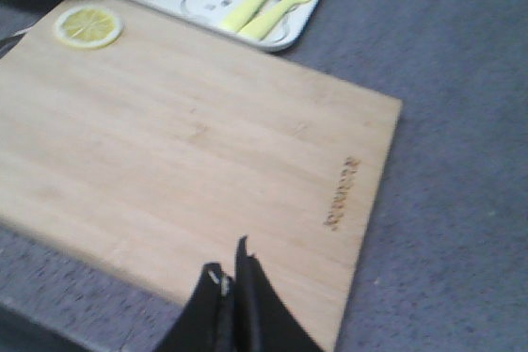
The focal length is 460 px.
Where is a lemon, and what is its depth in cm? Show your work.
Position in the image: (88, 25)
Edges: (54, 26), (121, 26)
Span in the image = 121 − 54 = 67 px
True span ≈ 5.9 cm
Distance from the camera = focal length × true span / span in the image = 460 × 5.9 / 67 = 40.5 cm
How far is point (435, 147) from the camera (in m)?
0.41
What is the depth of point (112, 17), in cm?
43.4
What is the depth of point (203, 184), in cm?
33.3
